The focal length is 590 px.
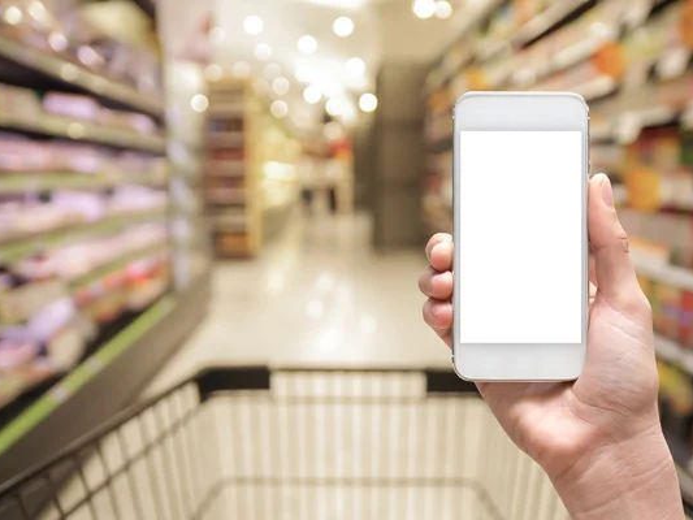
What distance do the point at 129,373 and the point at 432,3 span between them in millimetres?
7134

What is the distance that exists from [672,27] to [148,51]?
107 inches

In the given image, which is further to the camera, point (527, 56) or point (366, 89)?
point (366, 89)

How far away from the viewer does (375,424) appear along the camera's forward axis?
235 cm

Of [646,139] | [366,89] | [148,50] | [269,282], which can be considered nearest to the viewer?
[646,139]

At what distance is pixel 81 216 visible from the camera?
103 inches

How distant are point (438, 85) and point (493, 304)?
22.2 feet

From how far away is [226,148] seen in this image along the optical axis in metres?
7.61

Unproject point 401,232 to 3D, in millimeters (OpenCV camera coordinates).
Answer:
(757, -387, 8176)

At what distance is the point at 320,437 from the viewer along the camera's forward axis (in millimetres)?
2217

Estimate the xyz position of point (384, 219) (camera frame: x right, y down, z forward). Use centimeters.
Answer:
(52, -56, 811)

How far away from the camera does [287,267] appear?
6860mm

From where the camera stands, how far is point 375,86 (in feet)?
27.0

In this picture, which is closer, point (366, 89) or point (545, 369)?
point (545, 369)

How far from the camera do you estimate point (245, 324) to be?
414 centimetres

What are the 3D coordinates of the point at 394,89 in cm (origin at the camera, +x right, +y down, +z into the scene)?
(65, -229, 792)

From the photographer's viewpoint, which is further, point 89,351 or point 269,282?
point 269,282

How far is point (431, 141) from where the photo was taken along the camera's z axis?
7436 mm

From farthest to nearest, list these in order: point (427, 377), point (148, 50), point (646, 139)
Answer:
1. point (148, 50)
2. point (646, 139)
3. point (427, 377)

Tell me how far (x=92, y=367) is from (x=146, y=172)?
157cm

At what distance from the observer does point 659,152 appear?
234cm

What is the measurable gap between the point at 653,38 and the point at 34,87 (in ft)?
8.15

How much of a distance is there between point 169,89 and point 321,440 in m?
2.50
